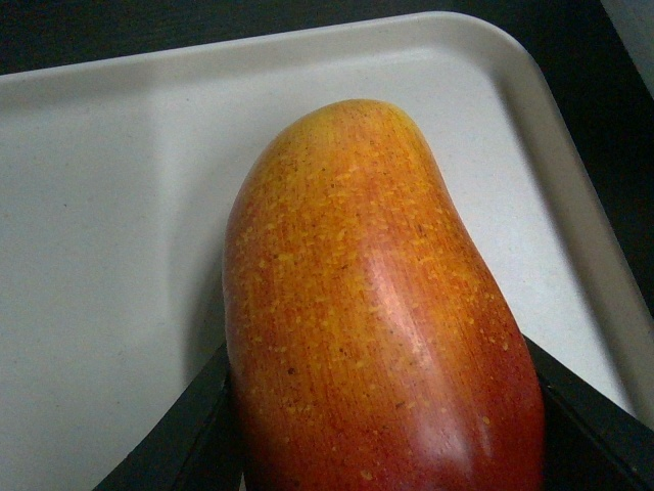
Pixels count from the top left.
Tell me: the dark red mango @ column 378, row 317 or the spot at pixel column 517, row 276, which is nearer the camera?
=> The dark red mango @ column 378, row 317 is closer to the camera.
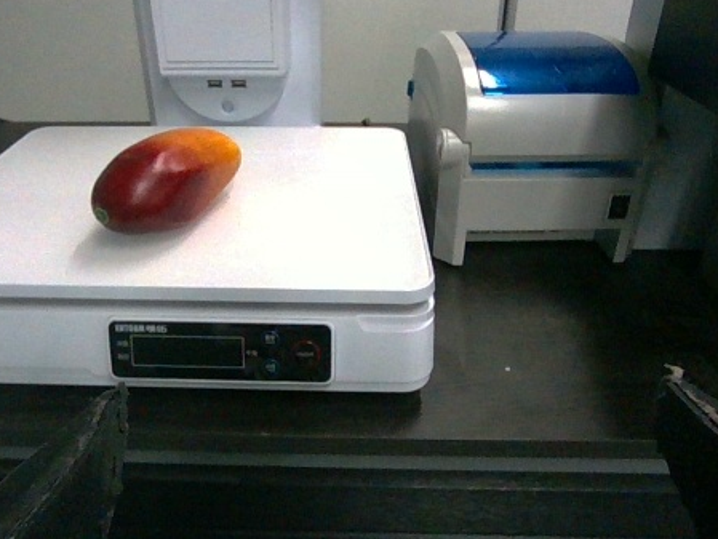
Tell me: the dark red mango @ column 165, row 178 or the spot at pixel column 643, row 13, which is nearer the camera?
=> The dark red mango @ column 165, row 178 is closer to the camera.
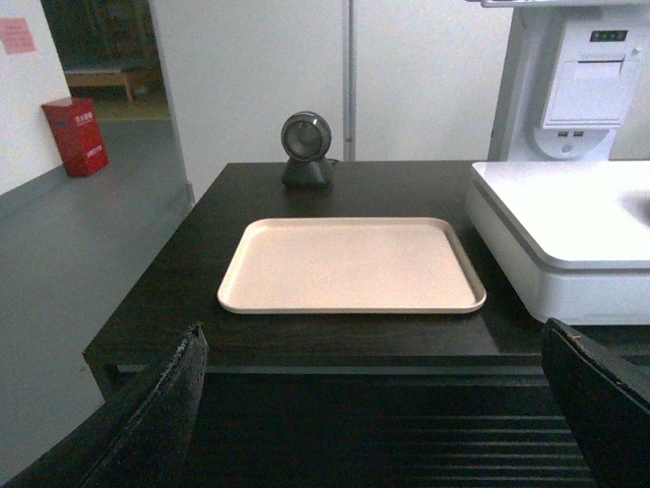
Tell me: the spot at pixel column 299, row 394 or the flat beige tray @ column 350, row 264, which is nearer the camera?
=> The spot at pixel column 299, row 394 is closer to the camera.
